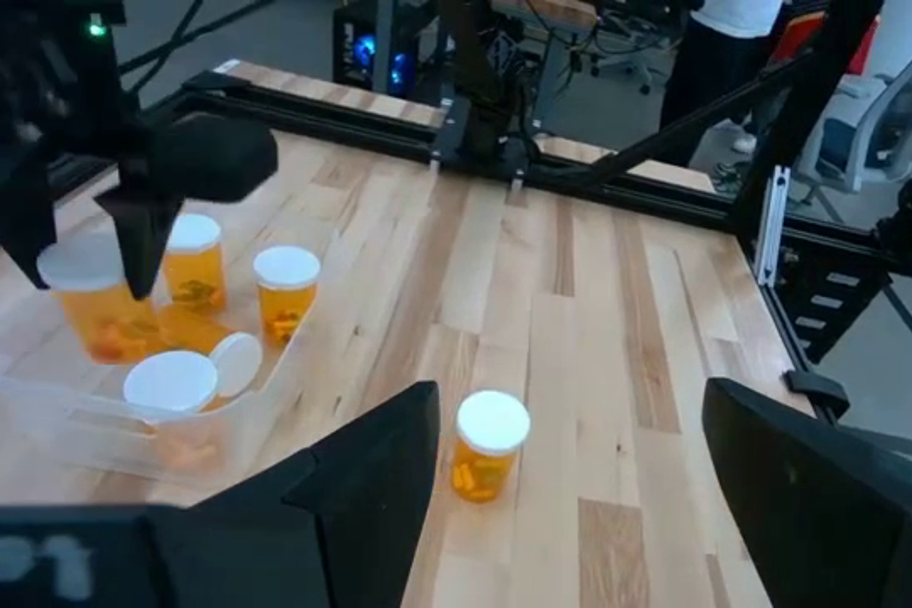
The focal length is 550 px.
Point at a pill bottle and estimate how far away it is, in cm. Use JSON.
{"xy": [492, 416], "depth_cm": 33.8}
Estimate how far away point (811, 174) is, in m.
2.244
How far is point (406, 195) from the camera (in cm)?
64.2
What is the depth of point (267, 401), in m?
0.352
